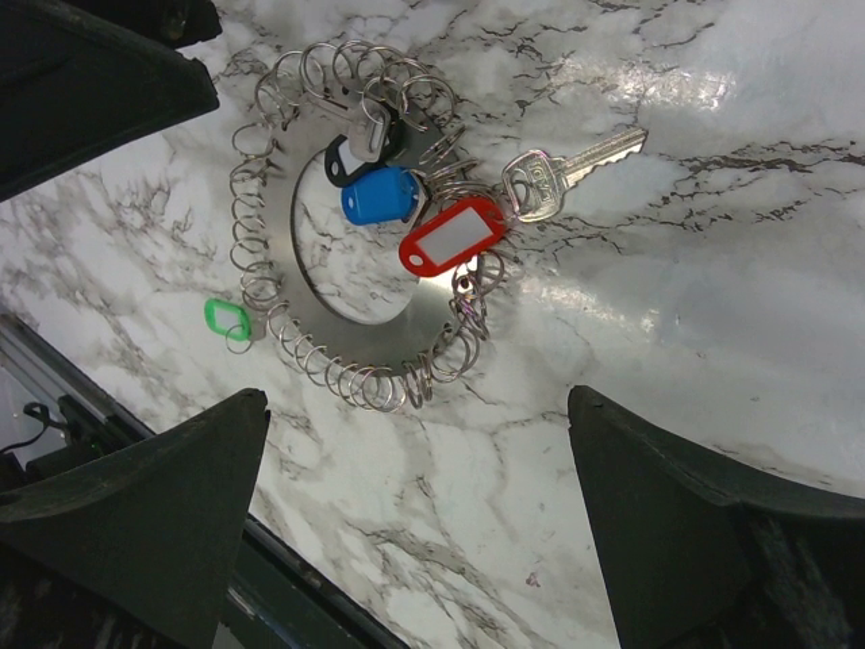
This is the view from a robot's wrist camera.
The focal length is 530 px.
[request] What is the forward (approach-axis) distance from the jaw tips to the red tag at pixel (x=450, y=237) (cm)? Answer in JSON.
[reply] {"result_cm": 8.2}
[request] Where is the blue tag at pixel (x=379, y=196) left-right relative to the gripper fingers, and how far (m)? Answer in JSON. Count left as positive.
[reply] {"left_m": 0.018}
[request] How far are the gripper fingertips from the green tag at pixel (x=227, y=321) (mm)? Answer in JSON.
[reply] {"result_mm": 231}
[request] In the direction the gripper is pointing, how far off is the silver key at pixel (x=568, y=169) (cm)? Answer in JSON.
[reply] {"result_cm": 8.2}
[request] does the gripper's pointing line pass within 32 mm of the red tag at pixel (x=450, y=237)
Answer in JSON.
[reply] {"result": true}
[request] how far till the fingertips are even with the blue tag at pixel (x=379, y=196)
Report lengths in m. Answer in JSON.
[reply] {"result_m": 0.114}
